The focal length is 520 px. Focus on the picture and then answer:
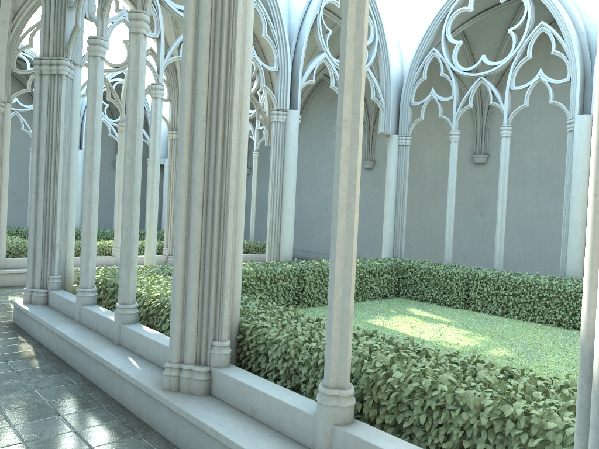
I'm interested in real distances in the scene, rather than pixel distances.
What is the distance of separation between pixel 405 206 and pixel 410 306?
3332mm

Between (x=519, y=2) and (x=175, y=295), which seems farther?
(x=519, y=2)

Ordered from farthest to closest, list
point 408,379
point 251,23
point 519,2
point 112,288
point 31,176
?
1. point 519,2
2. point 31,176
3. point 112,288
4. point 251,23
5. point 408,379

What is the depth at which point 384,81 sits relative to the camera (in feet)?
42.5

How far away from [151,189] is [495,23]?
10.9m

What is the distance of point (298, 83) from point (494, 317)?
621 cm

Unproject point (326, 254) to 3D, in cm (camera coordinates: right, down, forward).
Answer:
(110, 122, 2147)

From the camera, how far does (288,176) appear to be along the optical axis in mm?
10795

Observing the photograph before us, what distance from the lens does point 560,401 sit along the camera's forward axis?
2979mm

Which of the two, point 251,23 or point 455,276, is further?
point 455,276

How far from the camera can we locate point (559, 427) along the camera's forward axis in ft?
8.67

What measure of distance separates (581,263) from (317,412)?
8.46m

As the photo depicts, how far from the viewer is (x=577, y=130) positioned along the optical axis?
9.97 m

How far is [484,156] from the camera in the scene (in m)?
16.1

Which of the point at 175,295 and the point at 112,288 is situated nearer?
the point at 175,295

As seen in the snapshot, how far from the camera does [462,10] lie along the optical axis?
40.2 ft

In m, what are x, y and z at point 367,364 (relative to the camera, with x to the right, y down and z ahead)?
(0.47, 0.97, 3.59)

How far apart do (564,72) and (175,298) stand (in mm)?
14052

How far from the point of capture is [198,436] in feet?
12.8

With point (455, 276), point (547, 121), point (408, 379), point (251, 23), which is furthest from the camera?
point (547, 121)

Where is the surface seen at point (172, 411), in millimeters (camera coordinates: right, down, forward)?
(-1033, 1517, 4211)

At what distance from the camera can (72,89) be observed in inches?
317

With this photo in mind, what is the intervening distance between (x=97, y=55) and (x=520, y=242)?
12874 millimetres
